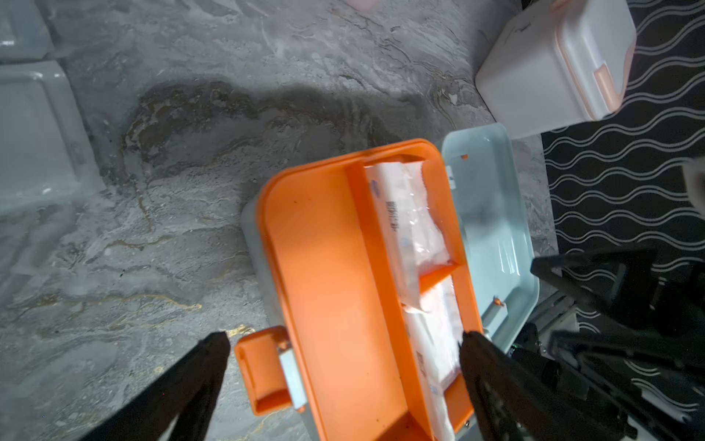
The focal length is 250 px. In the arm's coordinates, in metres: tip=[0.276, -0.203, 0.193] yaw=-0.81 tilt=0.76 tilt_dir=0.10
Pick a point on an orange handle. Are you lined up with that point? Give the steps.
Orange handle: at (258, 346)
Going straight down, the gripper lands at: (288, 303)
Error right in the image ≈ -0.018 m
Error up in the image ≈ -0.023 m
Image right, in the arm's axes = (cos(yaw), sin(yaw)) = (cos(-0.81), sin(-0.81)) = (0.689, -0.724)
Image up, in the arm's axes = (-sin(yaw), cos(yaw)) = (0.724, 0.689)
Move = error right × image right + error up × image up = -0.018 × (0.689, -0.724) + (-0.023) × (0.724, 0.689) = (-0.029, -0.003) m
Goal = tip + move = (0.276, -0.203) + (-0.029, -0.003) = (0.247, -0.206) m
Length of the move = √((-0.029)² + (-0.003)²) = 0.029 m
Lined up (within 0.02 m)? 0.029 ≥ 0.02, so no
